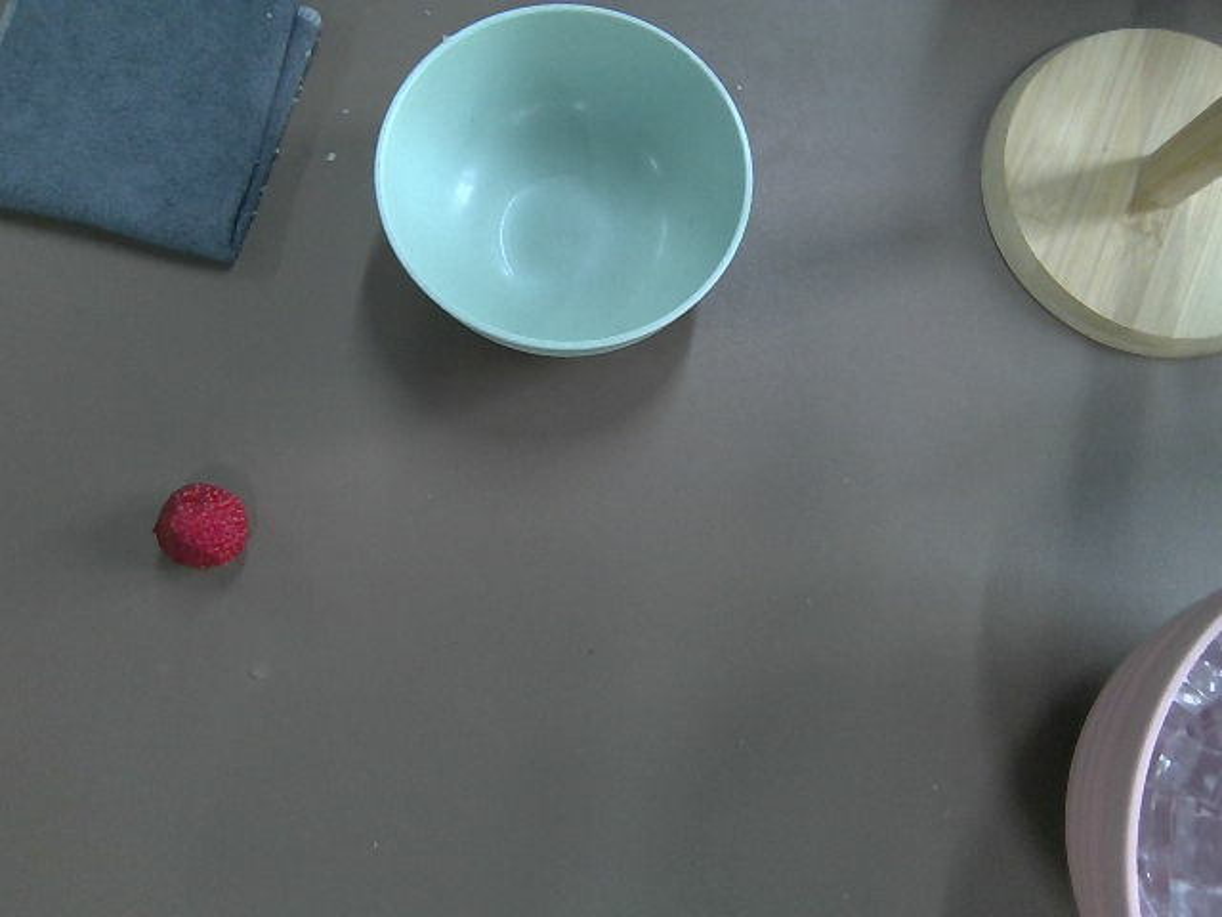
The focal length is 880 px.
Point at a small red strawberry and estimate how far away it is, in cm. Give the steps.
Location: (201, 530)
Edges: (200, 484), (200, 566)
Span in pixels = 566 − 484 = 82 px
Actual span ≈ 3.0 cm
Depth = focal length × actual span ÷ span in pixels = 880 × 3.0 ÷ 82 = 32.2 cm
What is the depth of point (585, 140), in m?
0.36
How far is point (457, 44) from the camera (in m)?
0.32
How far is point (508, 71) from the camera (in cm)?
34.1
